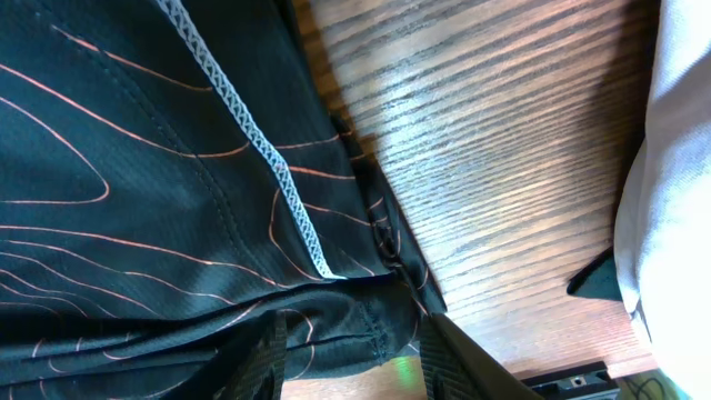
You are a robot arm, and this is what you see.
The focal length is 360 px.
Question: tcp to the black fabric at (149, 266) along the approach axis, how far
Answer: 2.3 cm.

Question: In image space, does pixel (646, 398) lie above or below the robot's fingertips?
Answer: Below.

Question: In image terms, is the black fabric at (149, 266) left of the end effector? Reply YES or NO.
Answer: YES.

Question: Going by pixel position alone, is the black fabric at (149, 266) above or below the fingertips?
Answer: Above.

